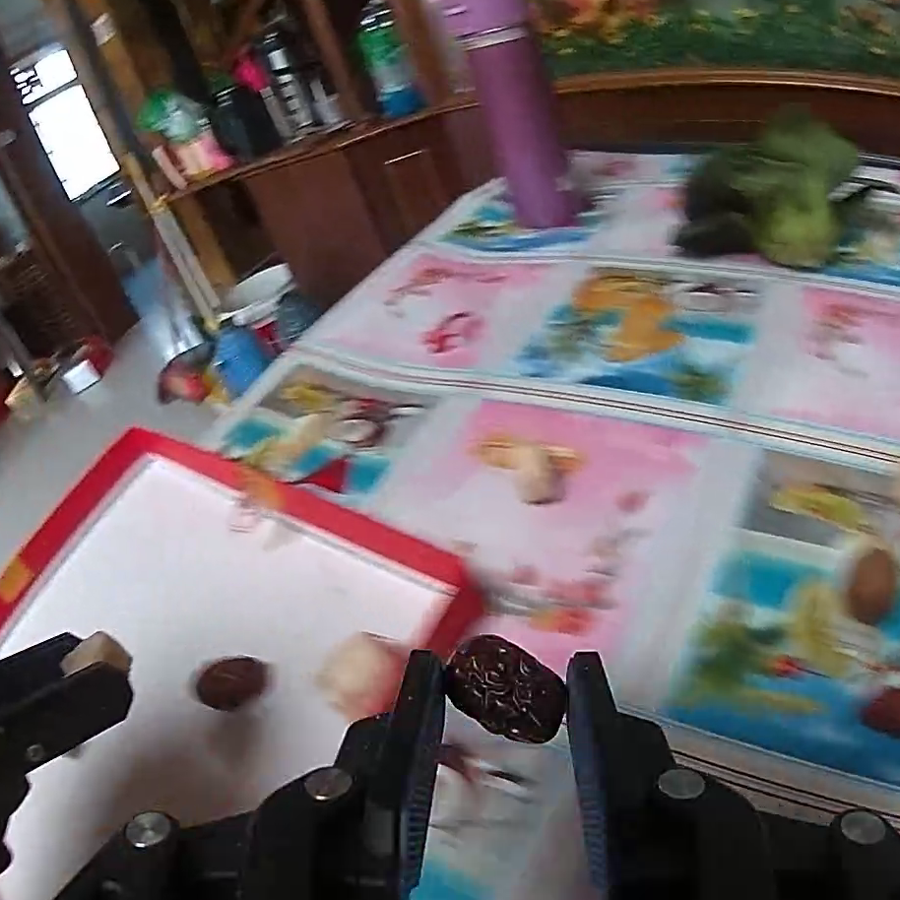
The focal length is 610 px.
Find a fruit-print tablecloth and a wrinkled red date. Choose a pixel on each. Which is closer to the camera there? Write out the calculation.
Fruit-print tablecloth: at (886, 358), depth ≈ 26.0 cm
Wrinkled red date: at (505, 700), depth ≈ 11.6 cm
Comparison: 11.6 < 26.0
Closer to the camera: wrinkled red date
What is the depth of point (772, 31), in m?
0.818
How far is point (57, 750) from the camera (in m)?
0.116
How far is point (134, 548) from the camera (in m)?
0.290
